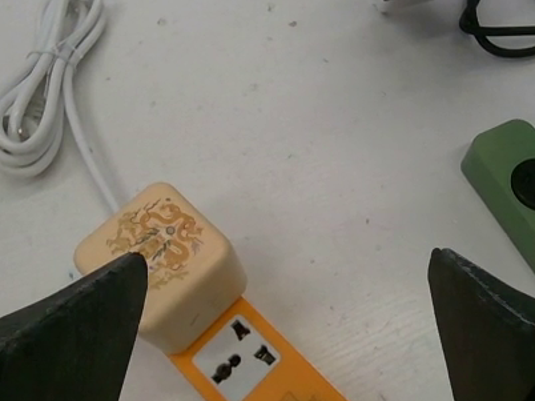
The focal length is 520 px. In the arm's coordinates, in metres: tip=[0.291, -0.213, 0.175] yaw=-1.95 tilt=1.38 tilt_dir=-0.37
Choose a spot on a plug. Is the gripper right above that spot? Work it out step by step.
Plug: at (197, 277)
Spot straight below the gripper: (308, 358)
Error right in the picture ~ -0.046 m
Error up in the picture ~ 0.023 m
Picture right, in the arm's axes = (cos(yaw), sin(yaw)) = (cos(-1.95), sin(-1.95)) = (-0.370, -0.929)
Picture up, in the arm's axes = (-sin(yaw), cos(yaw)) = (0.929, -0.370)
Move = error right * picture right + error up * picture up = -0.046 * (-0.370, -0.929) + 0.023 * (0.929, -0.370) = (0.038, 0.034) m
New position = tip + move = (0.291, -0.213) + (0.038, 0.034) = (0.329, -0.179) m
Length of the move = sqrt(0.038**2 + 0.034**2) = 0.051 m
Lined up (within 0.02 m)? 0.051 >= 0.02, so no
